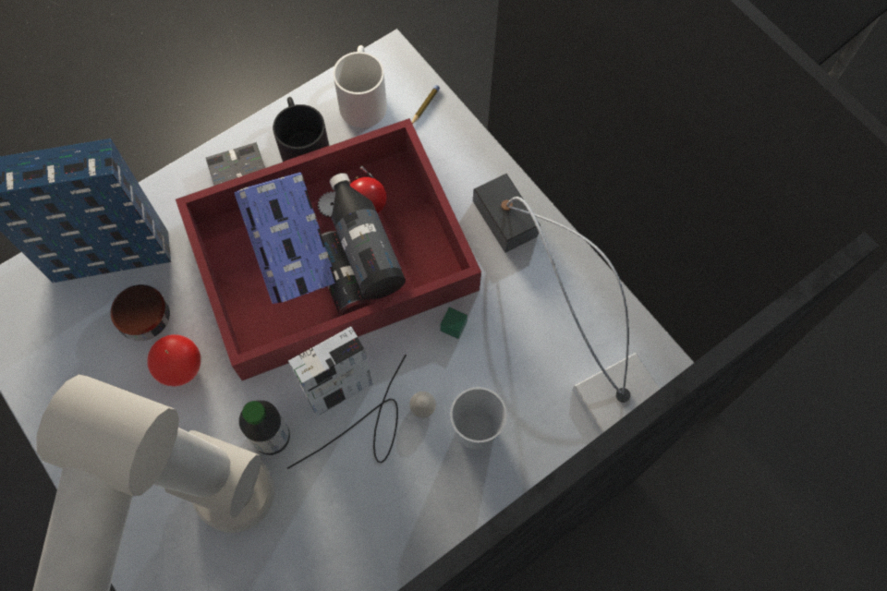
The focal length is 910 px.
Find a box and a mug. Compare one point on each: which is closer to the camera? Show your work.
Box: pixel (285, 237), depth ~ 137.3 cm
Mug: pixel (299, 130), depth ~ 157.3 cm
Comparison: 137.3 < 157.3
Closer to the camera: box
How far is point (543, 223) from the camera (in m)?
1.515
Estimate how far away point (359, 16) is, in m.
2.565
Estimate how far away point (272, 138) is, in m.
1.575
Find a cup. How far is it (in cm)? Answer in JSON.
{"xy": [478, 416], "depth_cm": 138.5}
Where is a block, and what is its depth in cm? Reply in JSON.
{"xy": [454, 322], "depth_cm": 141.3}
